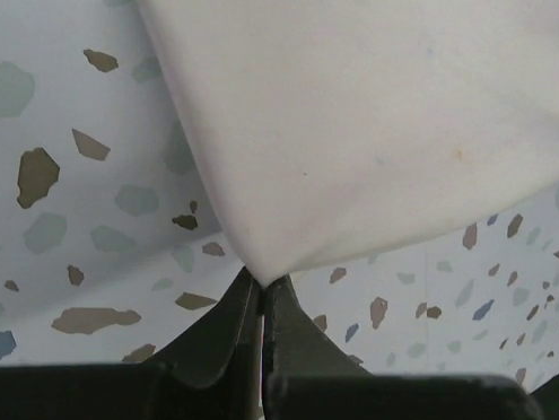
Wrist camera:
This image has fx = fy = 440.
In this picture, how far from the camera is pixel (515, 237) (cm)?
Somewhere near 27.7 cm.
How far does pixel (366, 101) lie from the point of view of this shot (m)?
Approximately 0.168 m.
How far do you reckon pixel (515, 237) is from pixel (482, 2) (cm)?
Approximately 15.6 cm.
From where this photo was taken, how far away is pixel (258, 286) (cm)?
That's 12.3 cm.
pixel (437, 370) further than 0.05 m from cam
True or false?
false
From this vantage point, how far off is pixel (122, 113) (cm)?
14.9 cm.
